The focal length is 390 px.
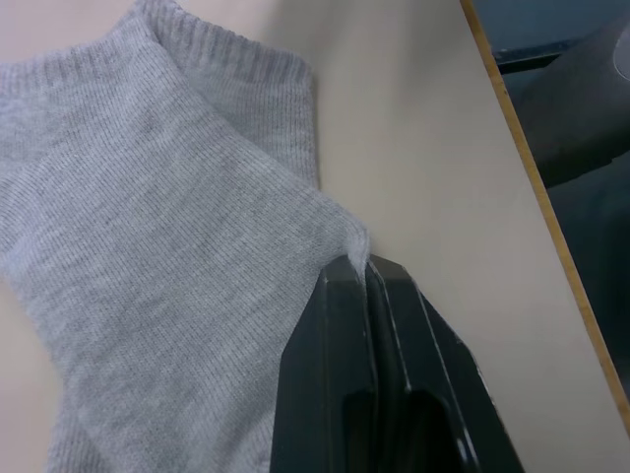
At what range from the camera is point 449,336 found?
6.5 centimetres

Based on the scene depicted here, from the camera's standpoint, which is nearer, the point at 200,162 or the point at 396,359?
the point at 396,359

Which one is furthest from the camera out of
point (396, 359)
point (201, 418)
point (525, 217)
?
point (525, 217)

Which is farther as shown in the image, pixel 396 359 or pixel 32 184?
pixel 32 184

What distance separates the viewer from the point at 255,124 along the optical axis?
0.11 meters

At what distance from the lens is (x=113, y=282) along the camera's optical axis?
3.68 inches

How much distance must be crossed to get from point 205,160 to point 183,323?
1.66 inches

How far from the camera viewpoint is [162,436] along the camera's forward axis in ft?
0.27

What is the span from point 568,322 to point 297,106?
0.324ft

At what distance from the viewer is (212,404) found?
0.270 ft

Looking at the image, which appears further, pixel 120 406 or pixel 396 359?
pixel 120 406

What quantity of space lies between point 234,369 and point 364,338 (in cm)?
3.5

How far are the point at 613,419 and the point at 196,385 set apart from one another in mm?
104

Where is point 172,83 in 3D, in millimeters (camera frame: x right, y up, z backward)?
(-41, 43, -110)

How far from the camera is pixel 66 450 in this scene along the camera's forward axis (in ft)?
0.28

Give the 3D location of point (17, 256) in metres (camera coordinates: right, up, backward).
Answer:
(-0.077, -0.005, -0.099)

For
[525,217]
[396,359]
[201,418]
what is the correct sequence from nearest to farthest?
[396,359], [201,418], [525,217]

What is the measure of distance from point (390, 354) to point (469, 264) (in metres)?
0.06

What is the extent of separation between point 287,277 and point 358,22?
0.11m

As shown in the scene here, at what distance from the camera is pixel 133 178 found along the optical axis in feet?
0.34

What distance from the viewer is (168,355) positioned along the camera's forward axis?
88mm

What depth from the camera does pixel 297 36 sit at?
0.14 meters

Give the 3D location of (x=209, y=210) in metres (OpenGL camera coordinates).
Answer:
(-0.027, 0.006, -0.099)
